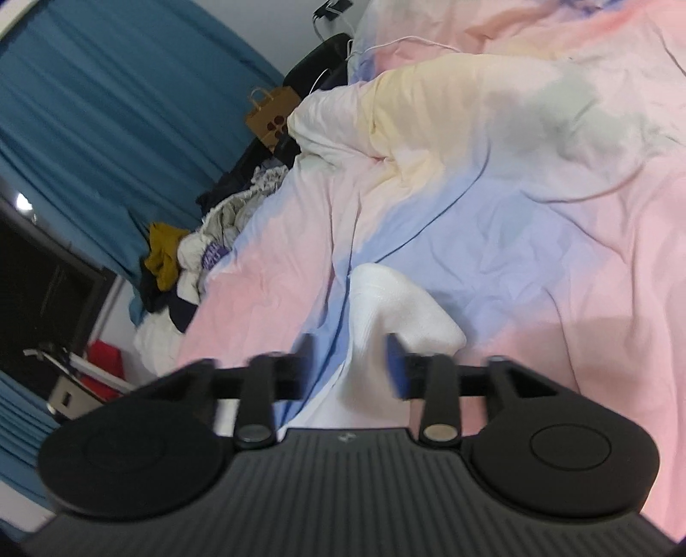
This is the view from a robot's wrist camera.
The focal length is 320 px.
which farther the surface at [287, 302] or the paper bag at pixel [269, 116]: the paper bag at pixel [269, 116]
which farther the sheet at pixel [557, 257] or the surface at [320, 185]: the surface at [320, 185]
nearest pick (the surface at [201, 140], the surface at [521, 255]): the surface at [521, 255]
